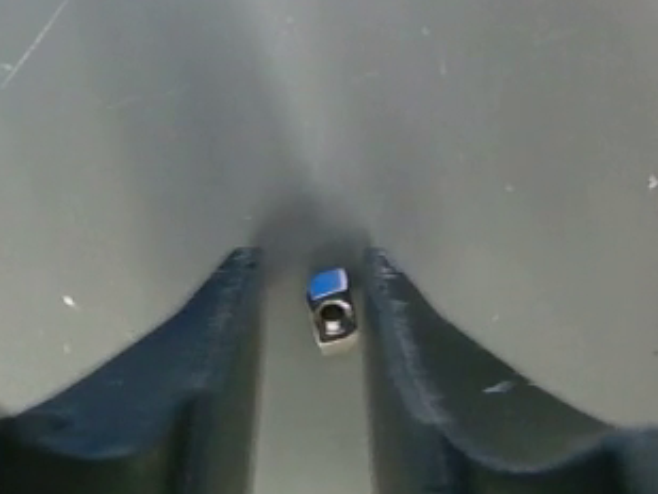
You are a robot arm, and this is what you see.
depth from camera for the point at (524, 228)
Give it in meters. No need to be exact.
Close to 0.15 m.
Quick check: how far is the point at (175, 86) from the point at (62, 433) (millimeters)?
Close to 88 mm.
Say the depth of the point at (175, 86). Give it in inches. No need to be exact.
Close to 6 in.
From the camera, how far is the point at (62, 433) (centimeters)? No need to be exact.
Roughly 7 cm from the viewpoint.
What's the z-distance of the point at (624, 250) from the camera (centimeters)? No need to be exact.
The camera is 15 cm from the point at (624, 250).
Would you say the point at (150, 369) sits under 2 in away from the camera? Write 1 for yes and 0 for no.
0
